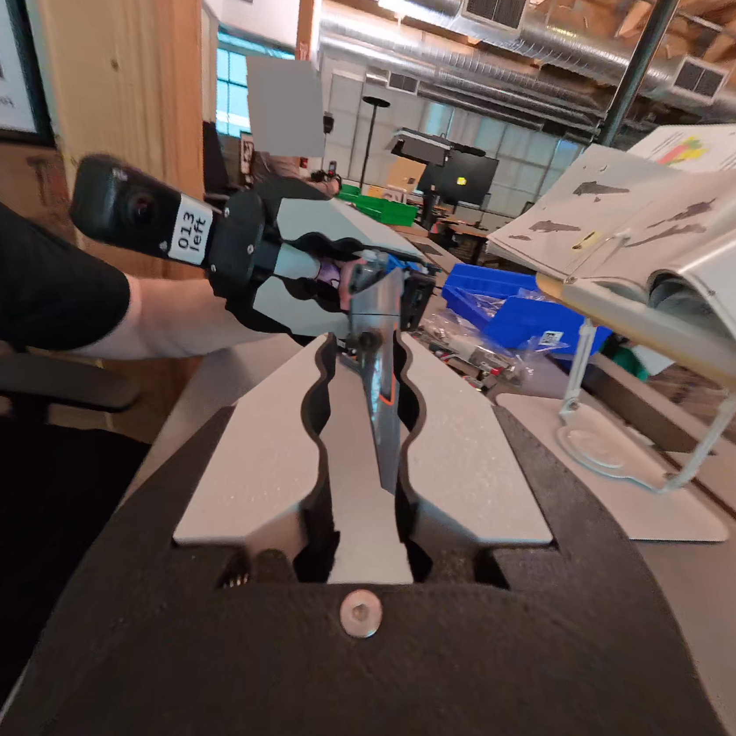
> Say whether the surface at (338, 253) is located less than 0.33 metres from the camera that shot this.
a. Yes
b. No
a
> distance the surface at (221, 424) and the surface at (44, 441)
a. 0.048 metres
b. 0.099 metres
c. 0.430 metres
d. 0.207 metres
c
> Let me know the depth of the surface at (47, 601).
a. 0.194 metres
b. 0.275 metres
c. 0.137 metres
b
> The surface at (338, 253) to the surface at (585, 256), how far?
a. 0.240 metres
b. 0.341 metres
b
